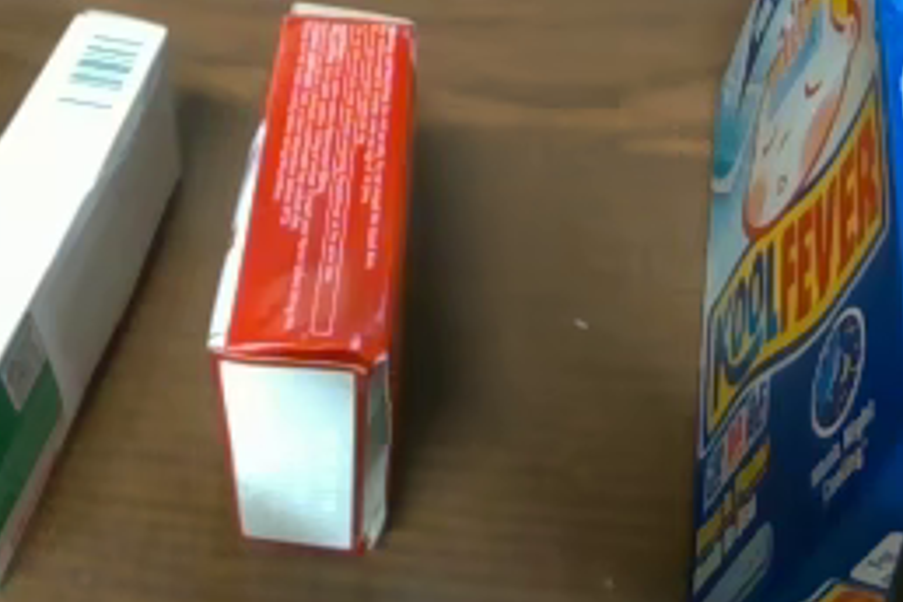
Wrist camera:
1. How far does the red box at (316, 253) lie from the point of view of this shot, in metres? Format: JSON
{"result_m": 0.197}
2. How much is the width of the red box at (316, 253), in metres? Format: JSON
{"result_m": 0.030}
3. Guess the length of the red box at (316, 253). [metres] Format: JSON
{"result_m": 0.110}
